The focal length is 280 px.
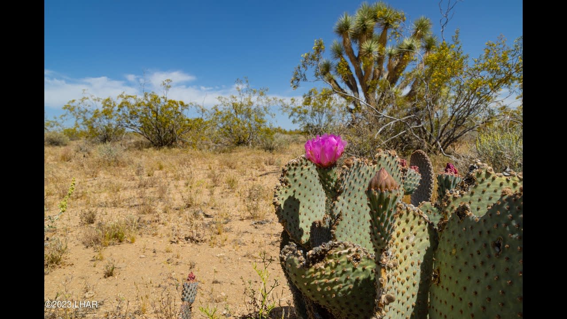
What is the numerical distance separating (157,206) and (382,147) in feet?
19.6

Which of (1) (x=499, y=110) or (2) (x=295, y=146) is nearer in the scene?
(1) (x=499, y=110)

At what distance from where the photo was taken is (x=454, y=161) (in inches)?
254

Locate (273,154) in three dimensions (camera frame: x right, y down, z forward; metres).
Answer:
(-0.43, -0.19, 11.57)

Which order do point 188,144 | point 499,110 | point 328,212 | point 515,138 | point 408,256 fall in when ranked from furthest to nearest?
point 188,144, point 499,110, point 515,138, point 328,212, point 408,256

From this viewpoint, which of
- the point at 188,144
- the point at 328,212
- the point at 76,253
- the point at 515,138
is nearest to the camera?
the point at 328,212

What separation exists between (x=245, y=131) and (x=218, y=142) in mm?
1522

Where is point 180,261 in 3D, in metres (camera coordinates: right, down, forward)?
(-1.27, 1.26, 3.44)

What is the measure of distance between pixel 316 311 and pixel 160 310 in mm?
1580

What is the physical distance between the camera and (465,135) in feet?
28.2

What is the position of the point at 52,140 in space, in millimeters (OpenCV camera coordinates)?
(-15096, -1233, 18281)

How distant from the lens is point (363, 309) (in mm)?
1323

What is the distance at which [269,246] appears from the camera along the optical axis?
3.86 m

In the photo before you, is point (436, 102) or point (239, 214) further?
point (436, 102)

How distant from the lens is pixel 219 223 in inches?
173

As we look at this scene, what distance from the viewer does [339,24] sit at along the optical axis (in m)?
16.1

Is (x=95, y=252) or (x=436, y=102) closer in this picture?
(x=95, y=252)

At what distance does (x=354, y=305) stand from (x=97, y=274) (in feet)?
10.1

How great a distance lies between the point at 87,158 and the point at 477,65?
41.7 feet

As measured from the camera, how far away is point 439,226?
1255 mm

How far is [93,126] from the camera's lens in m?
15.2

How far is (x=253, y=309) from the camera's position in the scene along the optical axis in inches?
97.6

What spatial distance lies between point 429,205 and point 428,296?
54 cm
